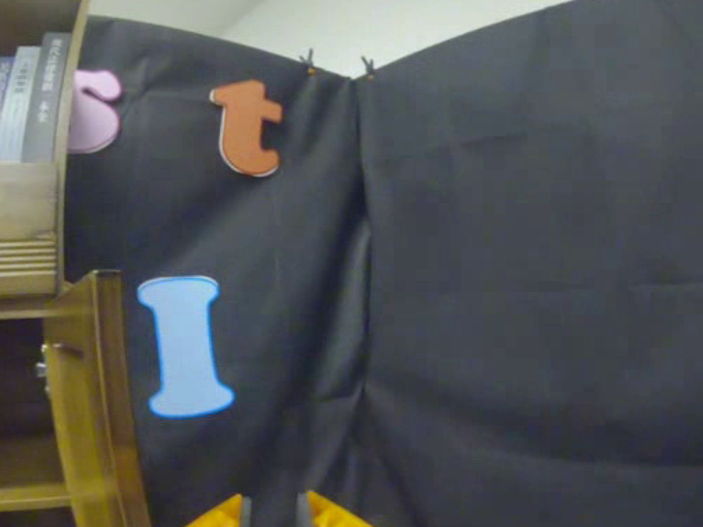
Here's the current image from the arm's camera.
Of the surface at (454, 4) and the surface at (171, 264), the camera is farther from the surface at (454, 4).
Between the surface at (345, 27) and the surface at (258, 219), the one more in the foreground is the surface at (258, 219).
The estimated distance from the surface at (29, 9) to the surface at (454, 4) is 126.5 centimeters.
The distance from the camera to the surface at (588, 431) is 65.1 centimeters.
